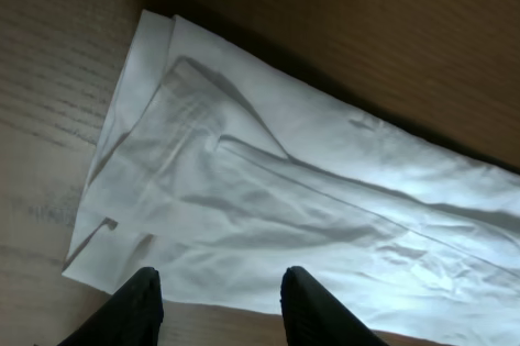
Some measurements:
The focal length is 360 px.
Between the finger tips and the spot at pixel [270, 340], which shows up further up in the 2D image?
In the 2D image, the finger tips appear further up.

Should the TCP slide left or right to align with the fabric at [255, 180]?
Right, that's it.

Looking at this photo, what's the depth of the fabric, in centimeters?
The camera is 18.2 cm from the fabric.

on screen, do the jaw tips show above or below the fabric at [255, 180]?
The jaw tips appear below the fabric at [255, 180] in the picture.

